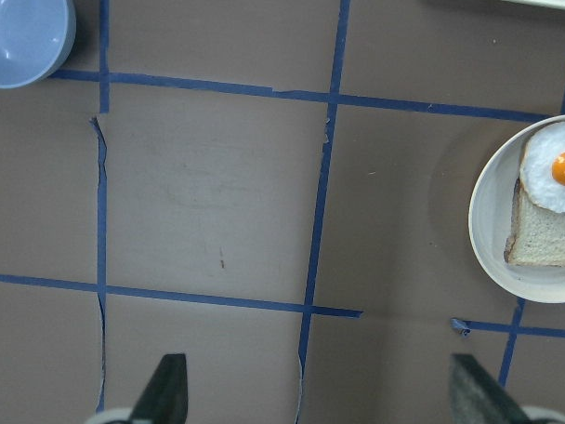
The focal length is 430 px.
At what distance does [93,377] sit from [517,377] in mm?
508

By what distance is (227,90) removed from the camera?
44.6 centimetres

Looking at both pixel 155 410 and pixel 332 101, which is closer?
pixel 155 410

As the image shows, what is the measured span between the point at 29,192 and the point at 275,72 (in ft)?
0.982

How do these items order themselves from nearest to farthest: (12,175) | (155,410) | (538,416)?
(155,410), (12,175), (538,416)

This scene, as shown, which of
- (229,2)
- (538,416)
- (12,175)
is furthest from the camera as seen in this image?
(538,416)

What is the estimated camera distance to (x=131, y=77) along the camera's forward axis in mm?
445

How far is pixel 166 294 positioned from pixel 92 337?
0.107 metres

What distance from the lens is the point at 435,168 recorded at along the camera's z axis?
46.0cm

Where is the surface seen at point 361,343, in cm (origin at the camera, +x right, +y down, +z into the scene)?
(9.3, 15.4, 50.6)

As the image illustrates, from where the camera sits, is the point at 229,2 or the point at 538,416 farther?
the point at 538,416

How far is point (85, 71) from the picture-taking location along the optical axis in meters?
0.445

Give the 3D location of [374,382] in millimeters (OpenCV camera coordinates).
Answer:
(111, 204, 517)

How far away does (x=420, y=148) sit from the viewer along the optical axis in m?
0.455

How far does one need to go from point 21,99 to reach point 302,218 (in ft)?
1.061

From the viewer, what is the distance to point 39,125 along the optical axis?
18.03 inches

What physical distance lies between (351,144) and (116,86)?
0.253 meters

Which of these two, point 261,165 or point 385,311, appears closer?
point 261,165

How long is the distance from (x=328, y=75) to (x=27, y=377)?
0.504 meters

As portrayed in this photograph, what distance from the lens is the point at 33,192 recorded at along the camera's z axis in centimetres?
47.4

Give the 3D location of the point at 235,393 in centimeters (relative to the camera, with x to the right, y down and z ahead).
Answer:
(-5.7, 22.1, 52.4)

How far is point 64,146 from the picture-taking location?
1.517ft

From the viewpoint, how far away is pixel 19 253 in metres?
0.490
